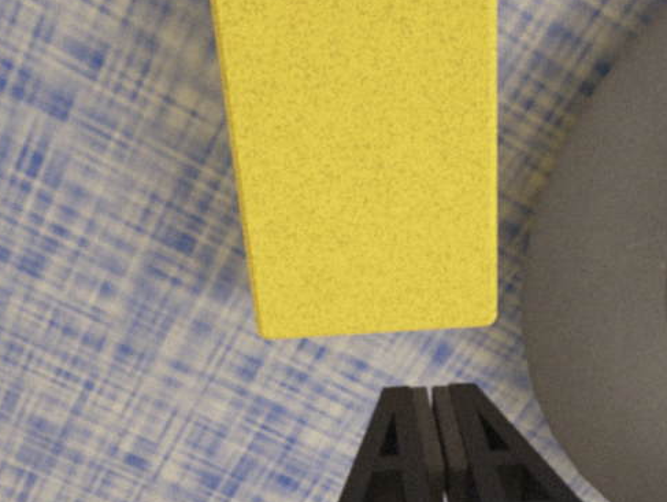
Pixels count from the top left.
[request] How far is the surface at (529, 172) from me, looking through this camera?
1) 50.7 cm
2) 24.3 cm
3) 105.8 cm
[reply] 2
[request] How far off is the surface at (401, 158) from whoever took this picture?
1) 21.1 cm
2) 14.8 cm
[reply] 1
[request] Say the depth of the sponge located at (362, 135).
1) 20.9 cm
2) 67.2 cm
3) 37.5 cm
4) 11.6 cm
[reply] 1
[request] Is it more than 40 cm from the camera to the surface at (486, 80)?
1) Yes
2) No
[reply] 2
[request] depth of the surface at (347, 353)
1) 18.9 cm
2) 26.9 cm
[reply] 2
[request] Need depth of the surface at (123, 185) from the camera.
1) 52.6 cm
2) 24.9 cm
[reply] 2
